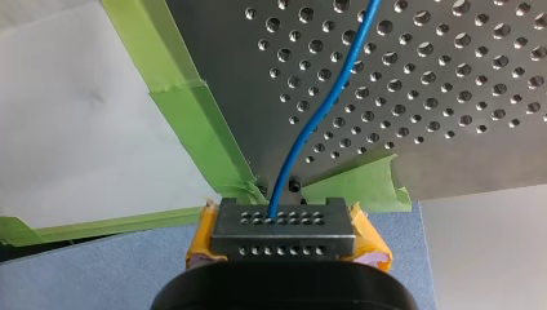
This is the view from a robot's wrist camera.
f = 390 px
**I want to know how far pixel (196, 65) is from the camera.**
25.4 cm.

**I want to know how far pixel (479, 153) is from the camera.**
28.2 cm.

**I want to know how far pixel (79, 93) is from the camera.**
28.3 cm.

**I want to know how far pixel (252, 167) is from the camera.**
32.1 cm.

**I want to know how far pixel (373, 118) is from the camera.**
27.0 cm.

